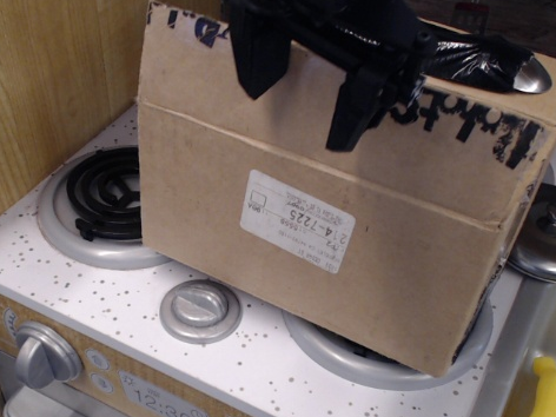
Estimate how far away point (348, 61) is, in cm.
29.2
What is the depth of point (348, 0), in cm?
27.2
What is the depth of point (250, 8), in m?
0.30
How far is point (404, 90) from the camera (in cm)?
28.0
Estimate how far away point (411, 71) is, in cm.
27.5
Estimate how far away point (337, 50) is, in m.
0.29
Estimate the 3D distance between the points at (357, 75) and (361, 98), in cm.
1.0
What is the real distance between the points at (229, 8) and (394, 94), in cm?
8.0
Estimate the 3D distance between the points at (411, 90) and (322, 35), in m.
0.04
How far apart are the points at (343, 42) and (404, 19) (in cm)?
2.8
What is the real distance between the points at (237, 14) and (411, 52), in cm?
8.1
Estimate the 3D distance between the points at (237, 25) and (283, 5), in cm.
2.1
